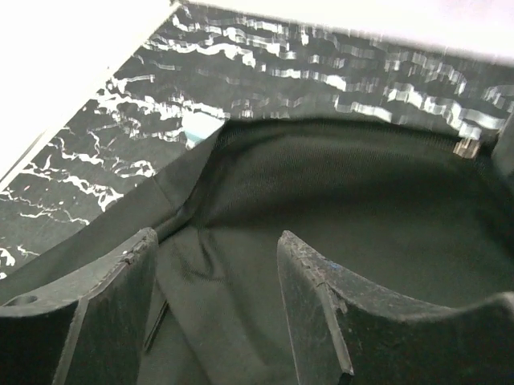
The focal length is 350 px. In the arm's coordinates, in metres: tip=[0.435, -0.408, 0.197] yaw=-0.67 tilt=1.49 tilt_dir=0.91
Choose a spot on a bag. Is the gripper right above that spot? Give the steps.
Bag: pixel (344, 257)
Going straight down, the gripper lands at: (229, 309)
Error right in the image ≈ 0.084 m
Error up in the image ≈ 0.036 m
Image right, in the arm's axes = (cos(yaw), sin(yaw)) = (cos(-0.67), sin(-0.67)) = (0.784, -0.621)
Image up, in the arm's axes = (-sin(yaw), cos(yaw)) = (0.621, 0.784)
Move = error right * image right + error up * image up = 0.084 * (0.784, -0.621) + 0.036 * (0.621, 0.784) = (0.088, -0.024) m
Goal = tip + move = (0.435, -0.408) + (0.088, -0.024) = (0.523, -0.432) m
Distance to move = sqrt(0.088^2 + (-0.024)^2) = 0.091 m
Lined up (within 0.02 m)? 0.091 >= 0.02, so no
